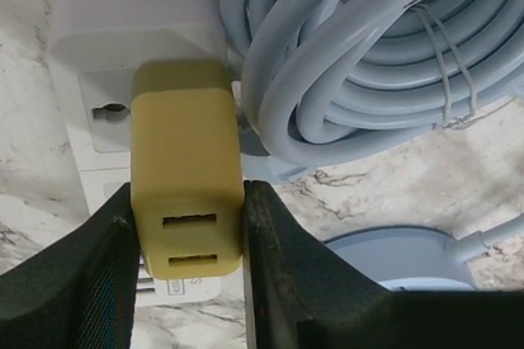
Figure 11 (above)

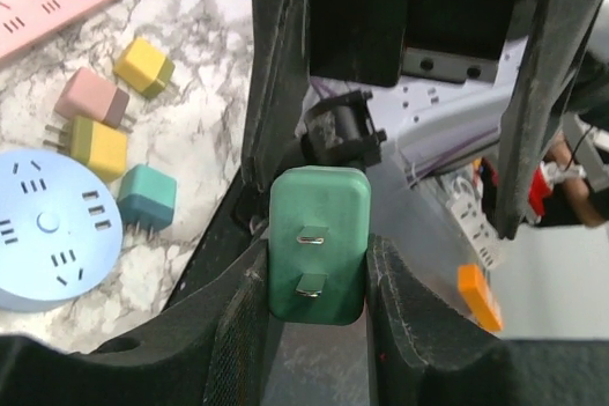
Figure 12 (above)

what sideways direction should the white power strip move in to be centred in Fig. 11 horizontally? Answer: right
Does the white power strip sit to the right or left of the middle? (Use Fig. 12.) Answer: right
